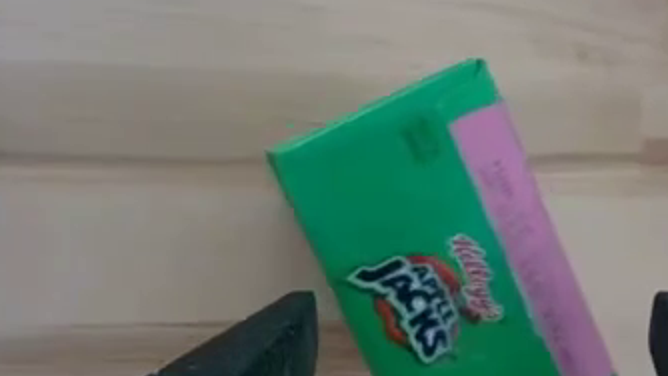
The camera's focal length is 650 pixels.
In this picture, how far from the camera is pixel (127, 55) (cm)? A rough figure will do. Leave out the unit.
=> 23
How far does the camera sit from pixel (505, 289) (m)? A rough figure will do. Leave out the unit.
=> 0.11
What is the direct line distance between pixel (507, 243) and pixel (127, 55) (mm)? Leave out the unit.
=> 162
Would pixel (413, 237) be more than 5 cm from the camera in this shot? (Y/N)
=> Y.
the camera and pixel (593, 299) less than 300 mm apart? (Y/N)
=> Y.
